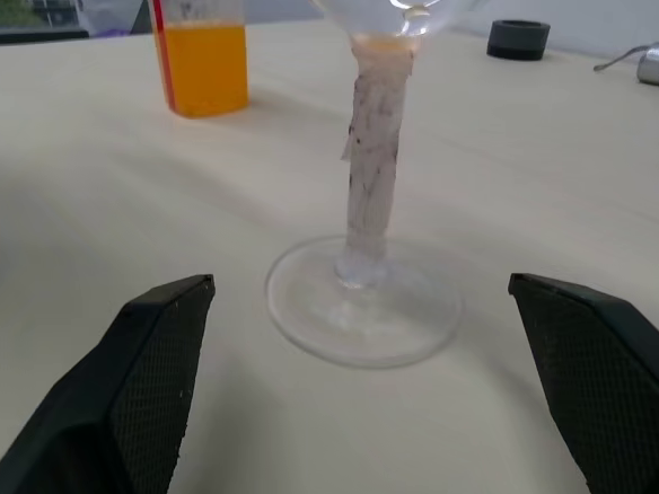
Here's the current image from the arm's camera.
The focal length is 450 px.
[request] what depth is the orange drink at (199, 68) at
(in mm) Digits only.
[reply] 311
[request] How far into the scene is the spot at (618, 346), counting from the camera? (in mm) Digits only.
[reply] 68
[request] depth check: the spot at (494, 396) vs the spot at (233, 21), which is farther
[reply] spot at (233, 21)
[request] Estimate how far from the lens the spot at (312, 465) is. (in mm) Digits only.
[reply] 101
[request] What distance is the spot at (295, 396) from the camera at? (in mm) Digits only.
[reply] 119
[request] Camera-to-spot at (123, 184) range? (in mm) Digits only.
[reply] 222
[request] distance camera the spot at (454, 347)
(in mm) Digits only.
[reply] 136
